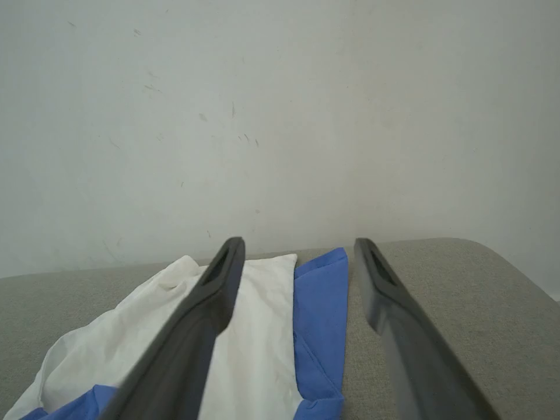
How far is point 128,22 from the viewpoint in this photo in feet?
1.633

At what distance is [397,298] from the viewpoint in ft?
0.258

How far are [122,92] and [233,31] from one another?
0.782ft

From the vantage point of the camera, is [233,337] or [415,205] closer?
[233,337]

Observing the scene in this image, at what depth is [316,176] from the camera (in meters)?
0.589

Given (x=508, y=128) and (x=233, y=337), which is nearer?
(x=233, y=337)

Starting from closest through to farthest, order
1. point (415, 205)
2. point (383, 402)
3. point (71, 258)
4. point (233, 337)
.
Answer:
point (383, 402), point (233, 337), point (415, 205), point (71, 258)

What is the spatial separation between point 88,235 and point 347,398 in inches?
26.61

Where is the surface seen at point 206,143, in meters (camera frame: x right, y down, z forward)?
(-0.145, -0.131, 0.578)

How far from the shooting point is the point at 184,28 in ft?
1.623

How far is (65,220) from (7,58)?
1.104ft

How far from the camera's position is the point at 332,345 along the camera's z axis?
311 millimetres

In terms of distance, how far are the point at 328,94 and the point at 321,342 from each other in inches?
16.36

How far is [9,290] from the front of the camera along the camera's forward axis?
1.821 ft

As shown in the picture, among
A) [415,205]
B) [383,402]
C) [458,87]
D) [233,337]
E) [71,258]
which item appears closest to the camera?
[383,402]

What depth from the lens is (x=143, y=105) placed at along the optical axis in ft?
1.823

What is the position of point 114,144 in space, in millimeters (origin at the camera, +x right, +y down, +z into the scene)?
(-331, -130, 594)

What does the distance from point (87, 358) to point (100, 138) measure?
0.430m

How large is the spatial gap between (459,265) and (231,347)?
358mm

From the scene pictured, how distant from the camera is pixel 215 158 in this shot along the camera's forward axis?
1.936 ft

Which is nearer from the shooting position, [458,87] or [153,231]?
[458,87]

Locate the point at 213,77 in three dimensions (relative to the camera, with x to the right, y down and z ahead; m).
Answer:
(-0.120, -0.239, 0.526)

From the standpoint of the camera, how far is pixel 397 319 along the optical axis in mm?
74
